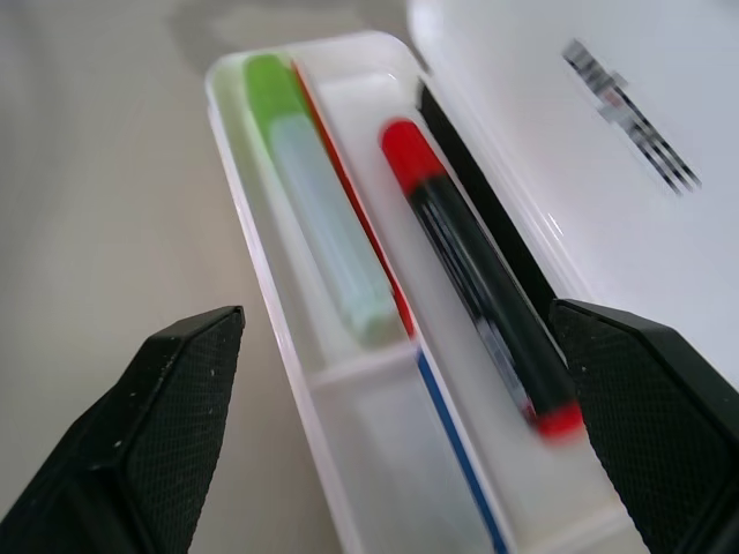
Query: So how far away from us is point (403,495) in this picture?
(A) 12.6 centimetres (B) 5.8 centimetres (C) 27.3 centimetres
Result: A
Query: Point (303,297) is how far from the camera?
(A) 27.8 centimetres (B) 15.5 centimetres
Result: B
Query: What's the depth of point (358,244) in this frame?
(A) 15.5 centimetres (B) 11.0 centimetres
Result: A
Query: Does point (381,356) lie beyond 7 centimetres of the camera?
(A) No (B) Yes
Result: B
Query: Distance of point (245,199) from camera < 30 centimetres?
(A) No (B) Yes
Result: B
